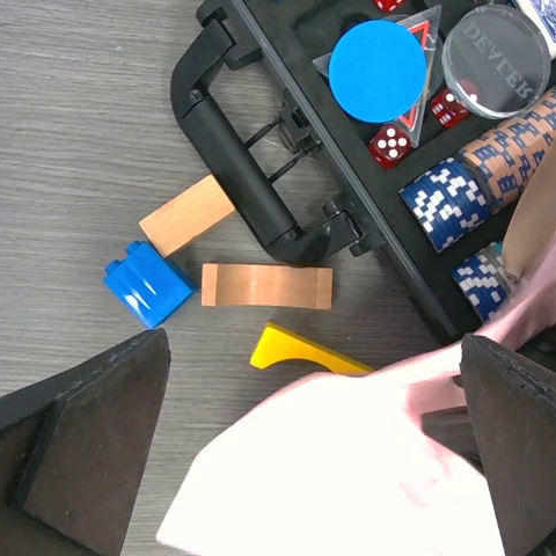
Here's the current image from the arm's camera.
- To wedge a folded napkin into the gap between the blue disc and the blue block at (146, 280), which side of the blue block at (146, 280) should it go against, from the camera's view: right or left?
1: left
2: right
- 2
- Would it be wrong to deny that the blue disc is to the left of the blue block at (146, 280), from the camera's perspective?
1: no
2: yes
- 1
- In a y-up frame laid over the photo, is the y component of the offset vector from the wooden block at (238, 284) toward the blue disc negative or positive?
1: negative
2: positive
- 2
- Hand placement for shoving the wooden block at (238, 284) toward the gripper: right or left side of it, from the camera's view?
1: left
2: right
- 1
